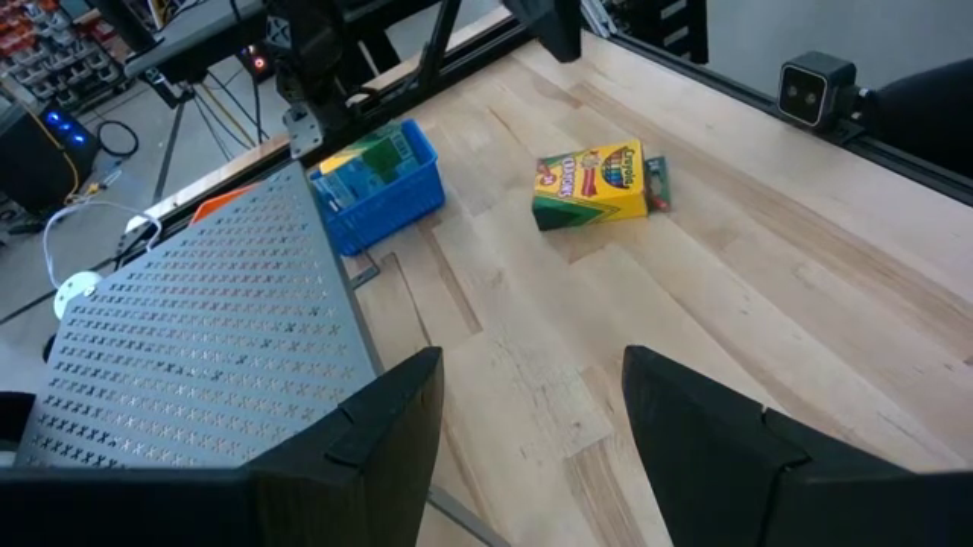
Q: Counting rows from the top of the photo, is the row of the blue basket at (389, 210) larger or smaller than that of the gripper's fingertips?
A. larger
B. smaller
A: B
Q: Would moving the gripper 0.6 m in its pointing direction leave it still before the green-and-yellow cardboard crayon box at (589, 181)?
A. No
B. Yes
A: A
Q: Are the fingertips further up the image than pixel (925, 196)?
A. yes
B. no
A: B
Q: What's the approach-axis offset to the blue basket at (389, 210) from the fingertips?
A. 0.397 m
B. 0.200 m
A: A
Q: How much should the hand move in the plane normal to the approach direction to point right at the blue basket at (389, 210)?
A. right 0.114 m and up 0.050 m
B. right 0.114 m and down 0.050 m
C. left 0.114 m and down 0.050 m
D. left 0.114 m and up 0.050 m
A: C
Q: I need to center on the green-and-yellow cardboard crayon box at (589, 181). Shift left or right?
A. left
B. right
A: B
